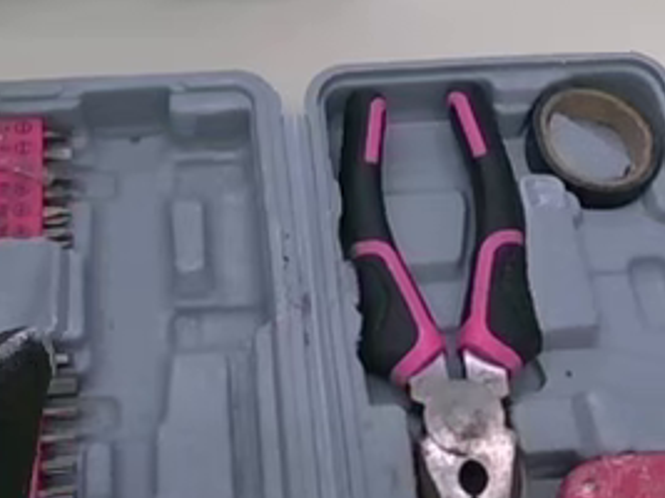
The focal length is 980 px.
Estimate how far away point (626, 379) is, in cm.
27.7
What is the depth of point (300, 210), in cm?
28.8
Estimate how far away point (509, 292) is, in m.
0.272
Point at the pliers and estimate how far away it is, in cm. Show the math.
Pixel: (469, 466)
Edge pixels: (359, 350), (537, 325)
Size in pixels = √((537 - 359)² + (350 - 325)²) = 180 px
Real size ≈ 4.9 cm
Distance = focal length · real size / size in pixels = 980 · 4.9 / 180 = 26.7 cm
